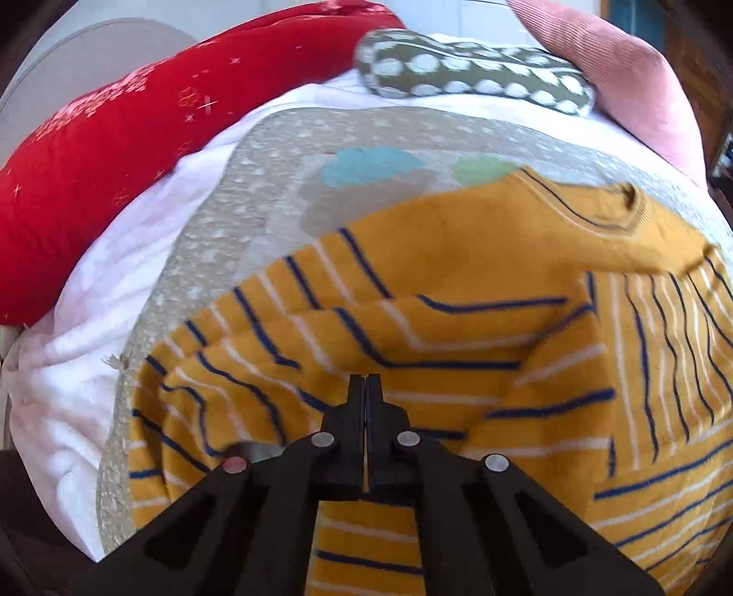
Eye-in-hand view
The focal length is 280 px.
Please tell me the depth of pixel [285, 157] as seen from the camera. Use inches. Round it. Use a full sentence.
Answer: The camera is separated from pixel [285, 157] by 11 in.
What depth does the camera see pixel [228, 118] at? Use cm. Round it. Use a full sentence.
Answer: From the lens, pixel [228, 118] is about 34 cm away.
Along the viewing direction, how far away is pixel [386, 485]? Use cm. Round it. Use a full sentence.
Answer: Pixel [386, 485] is at a depth of 6 cm.
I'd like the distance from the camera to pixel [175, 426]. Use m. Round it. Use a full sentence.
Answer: Pixel [175, 426] lies at roughly 0.14 m from the camera.
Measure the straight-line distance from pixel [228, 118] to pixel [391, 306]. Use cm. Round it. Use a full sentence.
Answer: From pixel [228, 118] to pixel [391, 306] it is 44 cm.
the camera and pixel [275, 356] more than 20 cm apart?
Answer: no
